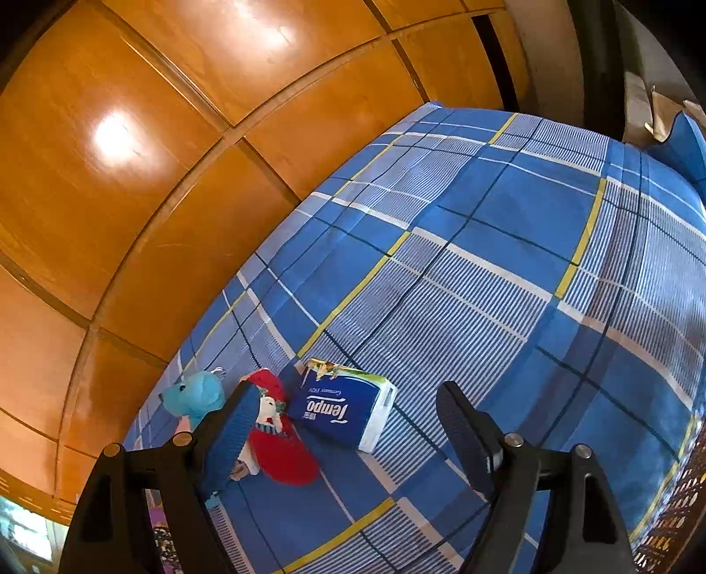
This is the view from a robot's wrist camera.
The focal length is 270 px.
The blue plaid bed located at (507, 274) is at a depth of 180 mm.
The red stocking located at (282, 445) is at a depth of 175 mm.
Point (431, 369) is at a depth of 180 mm.
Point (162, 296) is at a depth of 364 mm.
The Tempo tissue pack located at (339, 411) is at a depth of 171 mm.
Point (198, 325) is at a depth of 389 mm.
